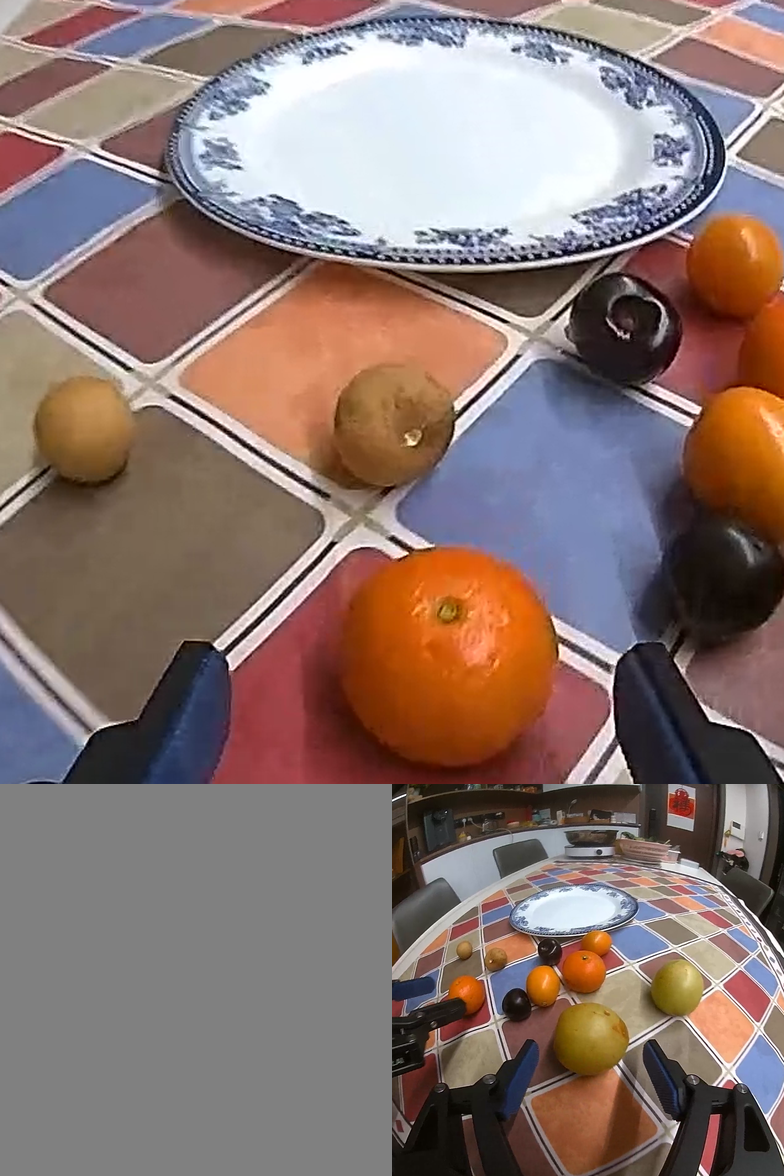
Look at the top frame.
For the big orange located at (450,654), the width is 0.04 metres.
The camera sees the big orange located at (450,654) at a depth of 0.12 metres.
